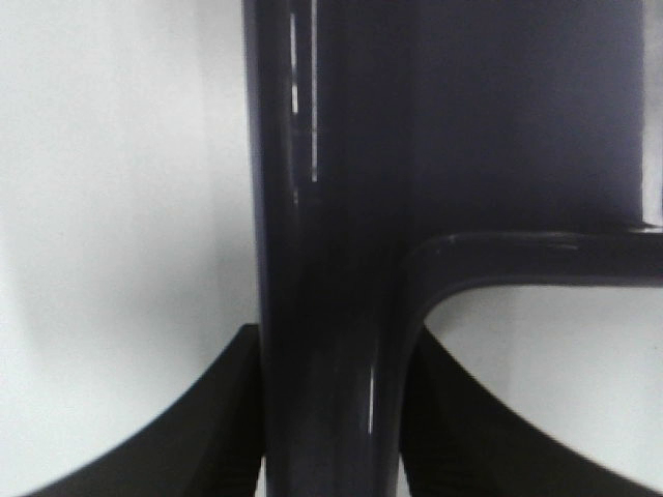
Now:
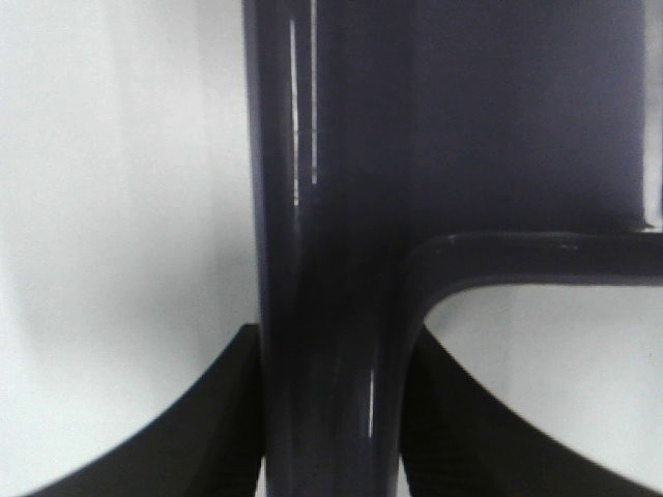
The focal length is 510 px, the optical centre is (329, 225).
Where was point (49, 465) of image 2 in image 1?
[48, 459]
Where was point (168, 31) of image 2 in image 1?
[170, 22]
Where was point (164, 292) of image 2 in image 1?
[164, 285]
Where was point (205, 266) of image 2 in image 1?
[206, 260]
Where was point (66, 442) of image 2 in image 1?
[66, 436]
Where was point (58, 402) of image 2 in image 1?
[58, 396]
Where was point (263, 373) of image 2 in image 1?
on the gripper
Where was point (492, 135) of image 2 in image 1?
[496, 128]
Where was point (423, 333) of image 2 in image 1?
on the gripper
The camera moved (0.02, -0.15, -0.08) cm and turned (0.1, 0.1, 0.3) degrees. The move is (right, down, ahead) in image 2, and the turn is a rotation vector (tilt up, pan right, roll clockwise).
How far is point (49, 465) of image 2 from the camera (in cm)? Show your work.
Match in image 1: (48, 459)
Lens distortion: small
Without the rotation = (48, 459) rotated by (-0.1, -0.1, -0.3) degrees = (48, 462)
Shift in y = 462 - 465 = -3 px, too small to triangulate
Depth ≈ 15.5 cm
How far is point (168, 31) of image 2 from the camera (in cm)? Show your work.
Match in image 1: (170, 22)
Lens distortion: small
Without the rotation = (170, 22) rotated by (-0.1, -0.1, -0.3) degrees = (168, 24)
Shift in y = 24 - 31 = -7 px, too small to triangulate
Depth ≈ 11.5 cm
